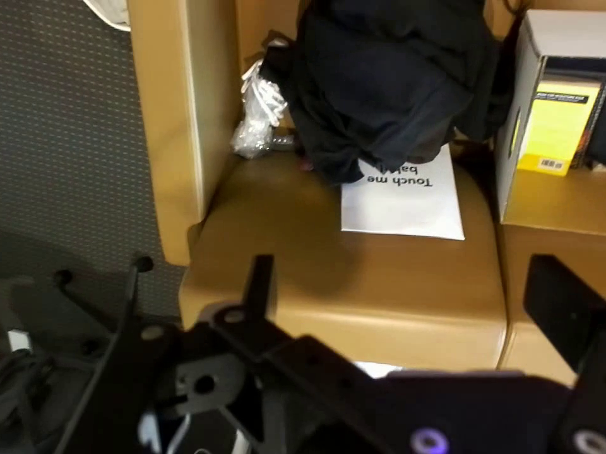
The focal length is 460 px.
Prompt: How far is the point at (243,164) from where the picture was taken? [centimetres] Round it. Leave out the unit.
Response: 106

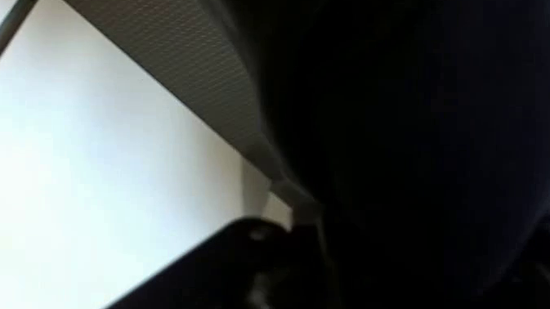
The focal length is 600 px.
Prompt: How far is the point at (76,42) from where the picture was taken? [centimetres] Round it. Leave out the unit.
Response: 180

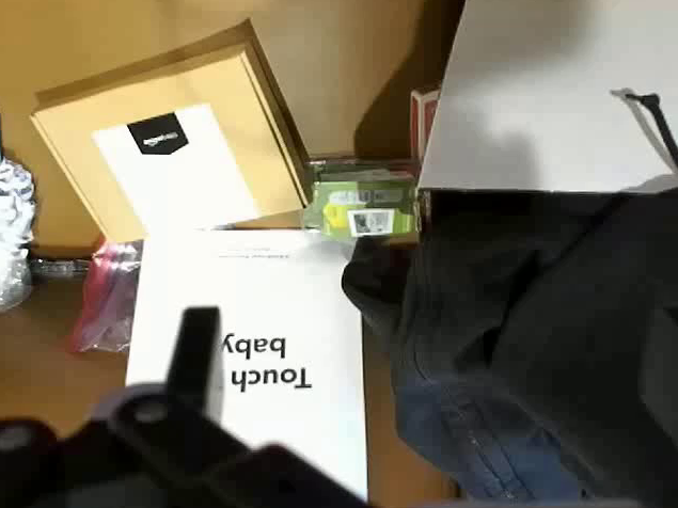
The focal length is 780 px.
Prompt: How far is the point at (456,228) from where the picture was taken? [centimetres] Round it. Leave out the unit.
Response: 49

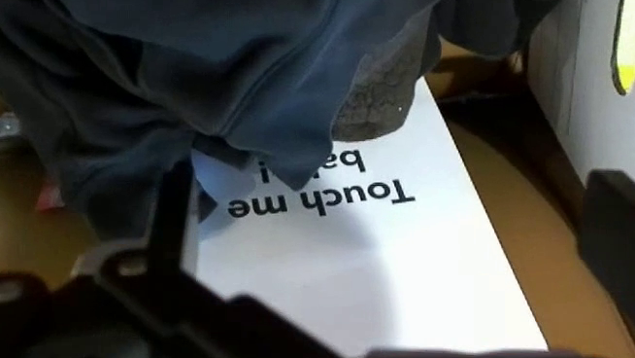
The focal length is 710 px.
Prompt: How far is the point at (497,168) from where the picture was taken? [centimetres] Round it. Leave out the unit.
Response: 58

